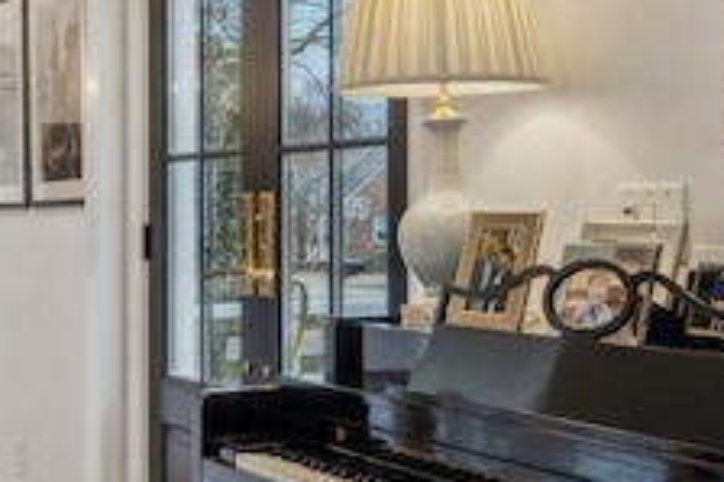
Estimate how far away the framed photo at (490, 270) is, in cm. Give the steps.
Edge pixels: (509, 210), (482, 328)
Real size ≈ 20.6 cm
Size in the image = √((509 − 482)² + (328 − 210)²) = 121 px
Focal length ≈ 1600 px
Depth = focal length × real size ÷ size in the image = 1600 × 20.6 ÷ 121 = 272.4 cm
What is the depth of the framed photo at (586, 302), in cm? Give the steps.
Edge pixels: (542, 298), (630, 298)
Real size ≈ 13.0 cm
Size in the image = 630 − 542 = 88 px
Depth = focal length × real size ÷ size in the image = 1600 × 13.0 ÷ 88 = 236.4 cm
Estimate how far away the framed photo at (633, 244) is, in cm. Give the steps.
Edge pixels: (579, 242), (685, 250)
Real size ≈ 16.1 cm
Size in the image = √((685 − 579)² + (250 − 242)²) = 106 px
Depth = focal length × real size ÷ size in the image = 1600 × 16.1 ÷ 106 = 243.0 cm
